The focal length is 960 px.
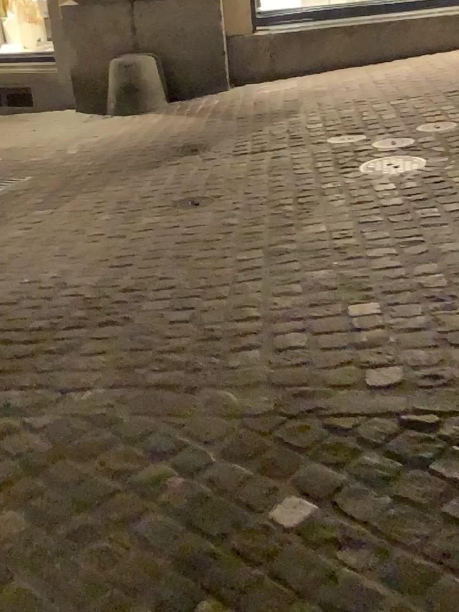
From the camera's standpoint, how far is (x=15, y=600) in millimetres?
1862

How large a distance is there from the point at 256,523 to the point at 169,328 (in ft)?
3.30

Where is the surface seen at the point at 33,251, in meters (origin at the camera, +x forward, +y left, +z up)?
(3.85, 0.79, 0.22)

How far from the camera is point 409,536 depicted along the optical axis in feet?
6.13

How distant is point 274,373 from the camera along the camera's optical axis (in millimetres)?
2520

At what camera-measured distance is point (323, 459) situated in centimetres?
213

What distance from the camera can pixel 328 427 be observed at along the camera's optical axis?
7.34 ft

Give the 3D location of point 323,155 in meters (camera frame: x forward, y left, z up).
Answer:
(4.66, -0.46, 0.73)

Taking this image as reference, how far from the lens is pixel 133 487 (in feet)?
6.99

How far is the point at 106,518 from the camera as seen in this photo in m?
2.04

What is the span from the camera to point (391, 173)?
4.17m

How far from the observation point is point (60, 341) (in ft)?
9.51

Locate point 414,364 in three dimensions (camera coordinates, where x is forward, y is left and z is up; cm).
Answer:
(247, -46, -14)
